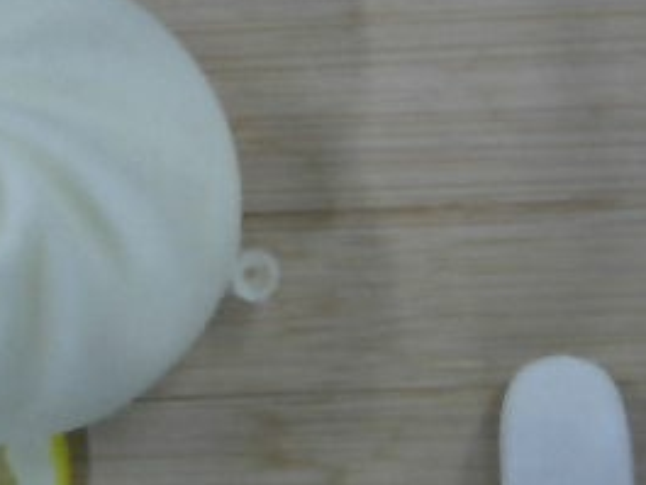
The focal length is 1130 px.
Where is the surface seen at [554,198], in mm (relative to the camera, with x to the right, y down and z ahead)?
(32, -6, 156)

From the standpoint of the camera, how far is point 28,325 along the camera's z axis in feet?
0.43

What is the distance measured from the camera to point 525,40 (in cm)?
15.4

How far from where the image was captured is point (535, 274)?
0.16 m

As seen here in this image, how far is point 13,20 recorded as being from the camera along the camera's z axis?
0.13 meters

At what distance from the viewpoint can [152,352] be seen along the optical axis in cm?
14.1

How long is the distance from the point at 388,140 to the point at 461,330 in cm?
2.9

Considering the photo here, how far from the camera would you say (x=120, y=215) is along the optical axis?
131 millimetres

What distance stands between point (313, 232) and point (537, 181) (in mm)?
32

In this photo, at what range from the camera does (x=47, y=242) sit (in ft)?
0.42

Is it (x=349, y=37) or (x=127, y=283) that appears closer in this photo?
(x=127, y=283)

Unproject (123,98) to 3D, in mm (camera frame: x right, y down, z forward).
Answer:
(-23, -17, 133)

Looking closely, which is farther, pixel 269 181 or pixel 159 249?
pixel 269 181

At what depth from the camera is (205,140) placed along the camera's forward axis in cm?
14.1

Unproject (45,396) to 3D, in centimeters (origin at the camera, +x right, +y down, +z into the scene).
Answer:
(-3.1, 1.7, 13.6)

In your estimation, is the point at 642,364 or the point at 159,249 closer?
the point at 159,249

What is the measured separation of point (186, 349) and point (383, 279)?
0.096 ft

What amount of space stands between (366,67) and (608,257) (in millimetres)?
43

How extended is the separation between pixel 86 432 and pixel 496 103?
7.4 cm

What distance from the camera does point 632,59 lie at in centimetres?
15.2
